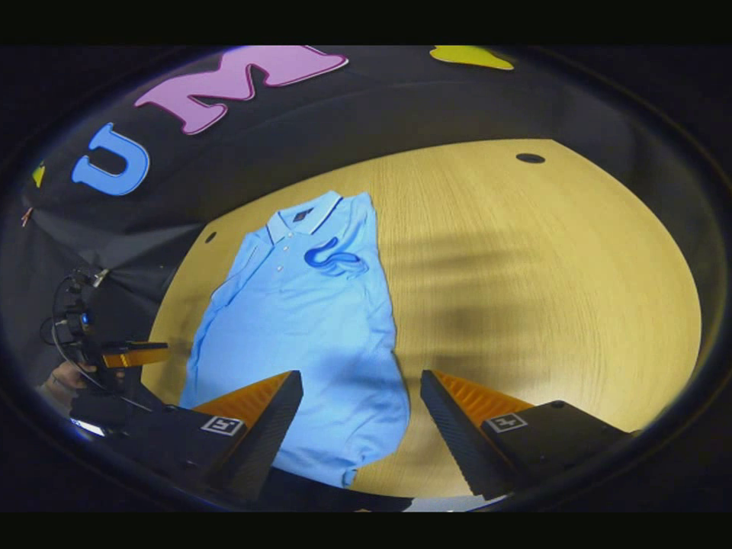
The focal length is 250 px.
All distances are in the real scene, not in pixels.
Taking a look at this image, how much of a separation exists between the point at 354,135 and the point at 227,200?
1.450 feet

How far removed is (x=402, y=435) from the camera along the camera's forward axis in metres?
0.185

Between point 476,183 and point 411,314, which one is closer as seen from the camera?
point 411,314

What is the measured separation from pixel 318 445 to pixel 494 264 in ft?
1.018

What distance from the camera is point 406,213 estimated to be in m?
0.371

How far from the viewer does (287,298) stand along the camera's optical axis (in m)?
0.349

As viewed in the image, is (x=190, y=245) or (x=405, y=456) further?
(x=190, y=245)

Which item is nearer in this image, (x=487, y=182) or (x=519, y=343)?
(x=519, y=343)

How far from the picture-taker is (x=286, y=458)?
7.70 inches

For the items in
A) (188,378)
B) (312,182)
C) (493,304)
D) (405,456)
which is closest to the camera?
(405,456)

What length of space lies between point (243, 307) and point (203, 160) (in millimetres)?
479

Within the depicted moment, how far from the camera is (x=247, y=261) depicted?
45.1 cm

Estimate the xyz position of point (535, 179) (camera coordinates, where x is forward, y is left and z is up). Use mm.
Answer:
(314, -292, 186)

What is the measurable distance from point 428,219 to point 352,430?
32.6 centimetres

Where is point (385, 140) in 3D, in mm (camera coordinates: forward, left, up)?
(507, -50, 367)

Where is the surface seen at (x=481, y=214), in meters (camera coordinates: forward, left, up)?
(0.313, -0.166, 0.098)

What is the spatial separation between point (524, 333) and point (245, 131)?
0.672 m

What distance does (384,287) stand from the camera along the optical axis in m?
0.294

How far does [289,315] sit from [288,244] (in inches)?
6.64

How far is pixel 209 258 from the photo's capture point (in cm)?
58.3

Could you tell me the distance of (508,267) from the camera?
0.820 feet

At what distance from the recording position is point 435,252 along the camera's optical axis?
0.991 feet

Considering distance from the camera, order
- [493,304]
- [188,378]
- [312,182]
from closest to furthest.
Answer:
[493,304] < [188,378] < [312,182]
